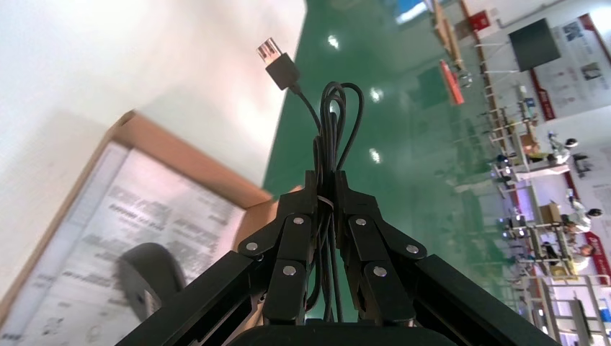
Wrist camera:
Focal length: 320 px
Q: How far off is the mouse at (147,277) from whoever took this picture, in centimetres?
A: around 22.7 cm
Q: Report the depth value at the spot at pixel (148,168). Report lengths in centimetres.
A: around 30.7 cm
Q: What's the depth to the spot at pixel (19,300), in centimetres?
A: around 22.1 cm
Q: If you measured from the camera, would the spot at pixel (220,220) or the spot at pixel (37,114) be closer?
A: the spot at pixel (37,114)
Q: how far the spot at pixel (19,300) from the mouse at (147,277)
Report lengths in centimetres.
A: around 8.9 cm
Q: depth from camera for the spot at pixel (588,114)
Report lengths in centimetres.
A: around 481.9 cm
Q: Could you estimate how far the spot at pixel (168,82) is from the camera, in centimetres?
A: around 34.8 cm
